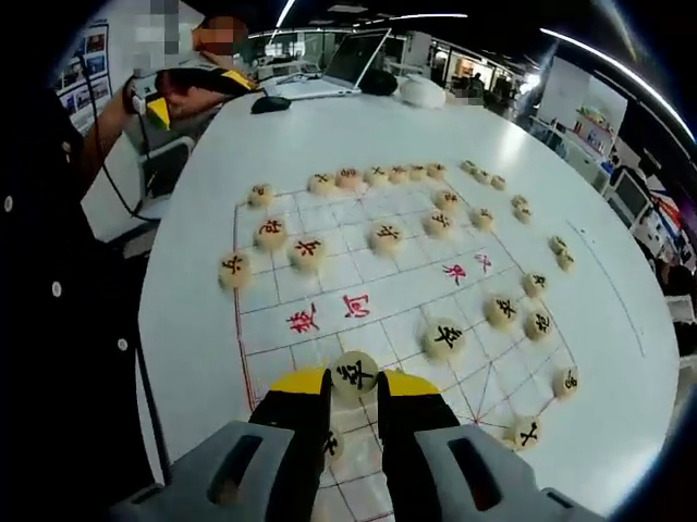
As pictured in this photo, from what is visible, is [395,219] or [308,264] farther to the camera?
[395,219]

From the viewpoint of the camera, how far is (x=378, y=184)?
24.0cm

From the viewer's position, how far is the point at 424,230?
20.3cm

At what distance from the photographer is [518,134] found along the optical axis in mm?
588

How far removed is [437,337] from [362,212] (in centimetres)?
13.1

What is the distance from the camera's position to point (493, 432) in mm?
97

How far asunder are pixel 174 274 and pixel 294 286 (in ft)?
0.37

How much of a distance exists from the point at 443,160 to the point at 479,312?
248 millimetres

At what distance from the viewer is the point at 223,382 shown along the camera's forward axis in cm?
11.1

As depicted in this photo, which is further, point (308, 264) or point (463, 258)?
point (463, 258)

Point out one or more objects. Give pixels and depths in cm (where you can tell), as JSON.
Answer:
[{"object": "tabletop", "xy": [610, 315]}, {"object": "board", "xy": [326, 284], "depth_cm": 16.1}]

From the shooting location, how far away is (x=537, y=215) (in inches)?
9.71

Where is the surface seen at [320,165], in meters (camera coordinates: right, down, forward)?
(-0.041, -0.119, 0.263)

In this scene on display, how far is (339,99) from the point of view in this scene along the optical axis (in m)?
0.52

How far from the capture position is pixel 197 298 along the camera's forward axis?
14.4cm

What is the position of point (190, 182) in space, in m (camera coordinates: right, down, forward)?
(-0.225, -0.110, 0.241)

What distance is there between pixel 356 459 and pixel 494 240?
0.22 meters

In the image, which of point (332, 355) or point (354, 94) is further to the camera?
point (354, 94)
